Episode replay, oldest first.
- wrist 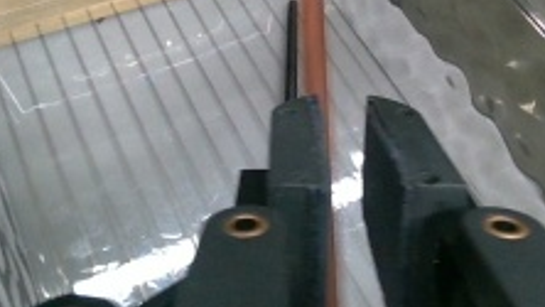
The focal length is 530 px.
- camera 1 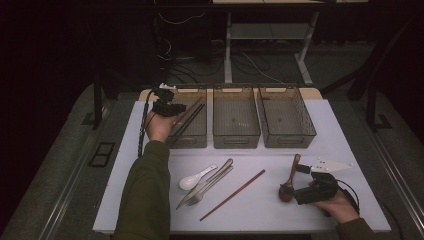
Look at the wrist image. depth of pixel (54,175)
18.7 centimetres.
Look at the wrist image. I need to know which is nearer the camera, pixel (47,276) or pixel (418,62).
Pixel (47,276).
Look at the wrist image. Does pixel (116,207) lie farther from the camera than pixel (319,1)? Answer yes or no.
No.
